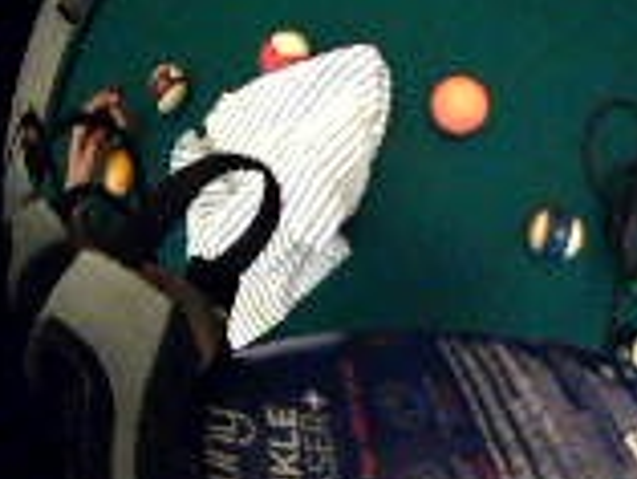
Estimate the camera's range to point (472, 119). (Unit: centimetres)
25.9 centimeters
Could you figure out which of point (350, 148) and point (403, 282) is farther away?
Point (403, 282)
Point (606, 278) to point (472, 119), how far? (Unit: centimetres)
25.7 centimeters
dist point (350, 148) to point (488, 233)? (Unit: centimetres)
17.4 centimeters
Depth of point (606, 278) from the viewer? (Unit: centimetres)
25.3 centimeters
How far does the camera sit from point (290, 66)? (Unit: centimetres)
31.6 centimeters
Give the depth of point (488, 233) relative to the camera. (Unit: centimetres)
30.2 centimeters
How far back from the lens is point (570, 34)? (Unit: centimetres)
23.7 centimeters
